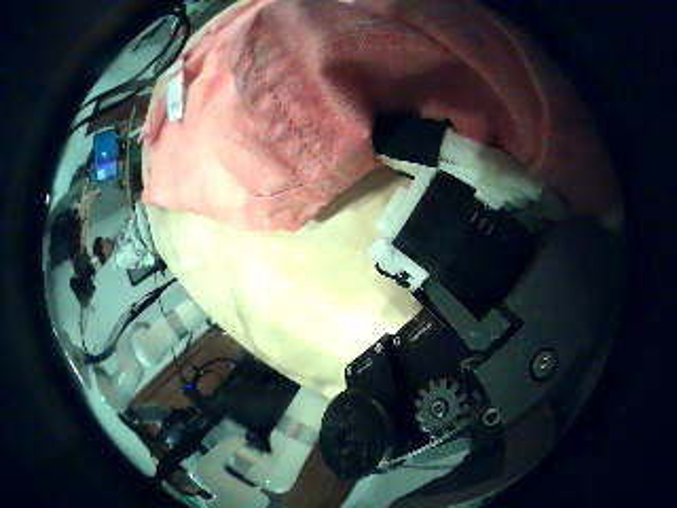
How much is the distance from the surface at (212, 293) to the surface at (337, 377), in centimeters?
roughly 27.4 cm
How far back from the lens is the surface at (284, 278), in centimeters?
roughly 14.8 cm
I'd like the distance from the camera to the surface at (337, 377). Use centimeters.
roughly 20.2 cm
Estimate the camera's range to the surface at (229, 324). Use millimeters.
roughly 297 mm
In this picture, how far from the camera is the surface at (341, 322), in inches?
roughly 5.6 in
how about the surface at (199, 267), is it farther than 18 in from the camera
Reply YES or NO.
NO
